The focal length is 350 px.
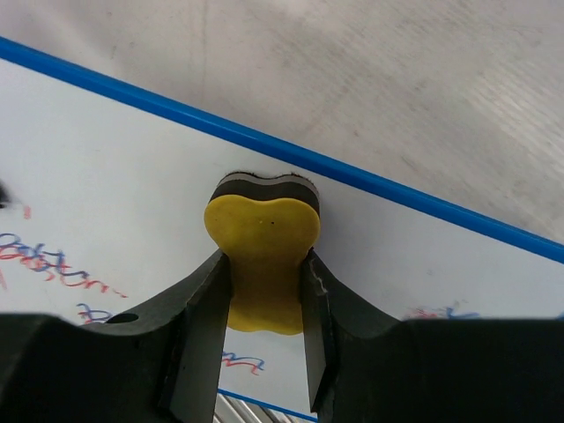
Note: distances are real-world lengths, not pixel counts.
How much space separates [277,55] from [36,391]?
0.23 m

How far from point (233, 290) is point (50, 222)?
9.7 centimetres

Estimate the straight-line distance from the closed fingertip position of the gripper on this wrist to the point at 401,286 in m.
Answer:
0.07

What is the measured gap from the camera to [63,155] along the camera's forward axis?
136 millimetres

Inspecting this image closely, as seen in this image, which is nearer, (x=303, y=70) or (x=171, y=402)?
(x=171, y=402)

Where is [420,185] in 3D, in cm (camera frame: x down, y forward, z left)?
(-1.9, 20.8, -8.4)

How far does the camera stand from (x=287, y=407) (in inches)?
9.77

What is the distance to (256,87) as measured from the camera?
24.2cm

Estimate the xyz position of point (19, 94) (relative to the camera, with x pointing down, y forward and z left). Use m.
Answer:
(-0.043, 0.120, 0.093)

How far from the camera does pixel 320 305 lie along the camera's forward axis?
0.09 meters

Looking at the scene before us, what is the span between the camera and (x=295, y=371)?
0.22 meters

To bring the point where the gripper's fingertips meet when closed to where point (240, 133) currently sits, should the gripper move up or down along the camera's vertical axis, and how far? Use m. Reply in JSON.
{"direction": "up", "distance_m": 0.046}

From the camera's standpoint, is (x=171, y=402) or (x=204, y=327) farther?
(x=204, y=327)

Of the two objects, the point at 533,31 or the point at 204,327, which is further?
the point at 533,31

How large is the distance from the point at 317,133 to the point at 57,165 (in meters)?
0.15

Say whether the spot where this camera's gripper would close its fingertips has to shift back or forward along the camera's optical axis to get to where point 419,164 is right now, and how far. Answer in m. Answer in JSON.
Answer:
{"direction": "forward", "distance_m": 0.057}

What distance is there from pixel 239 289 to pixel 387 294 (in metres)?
0.08

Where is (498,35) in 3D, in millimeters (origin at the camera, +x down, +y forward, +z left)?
(-93, 175, -111)

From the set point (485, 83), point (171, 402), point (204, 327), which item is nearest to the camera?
point (171, 402)

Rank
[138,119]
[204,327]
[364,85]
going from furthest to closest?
1. [364,85]
2. [138,119]
3. [204,327]

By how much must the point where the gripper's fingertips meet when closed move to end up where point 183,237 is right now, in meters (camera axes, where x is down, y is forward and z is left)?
(-0.007, 0.010, 0.039)

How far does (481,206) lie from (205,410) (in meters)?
0.18

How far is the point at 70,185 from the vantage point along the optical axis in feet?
0.48

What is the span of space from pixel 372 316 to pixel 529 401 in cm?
4.8

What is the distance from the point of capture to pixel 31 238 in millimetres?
171

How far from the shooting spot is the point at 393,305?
0.18m

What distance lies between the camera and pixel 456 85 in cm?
18.8
